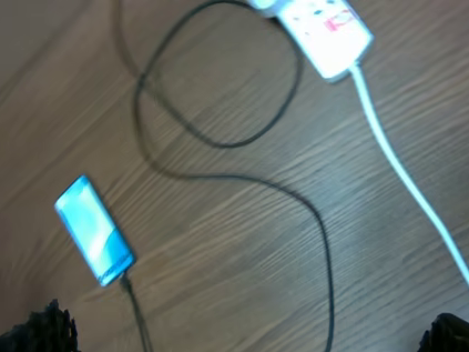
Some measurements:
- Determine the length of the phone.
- approx. 15.7 centimeters
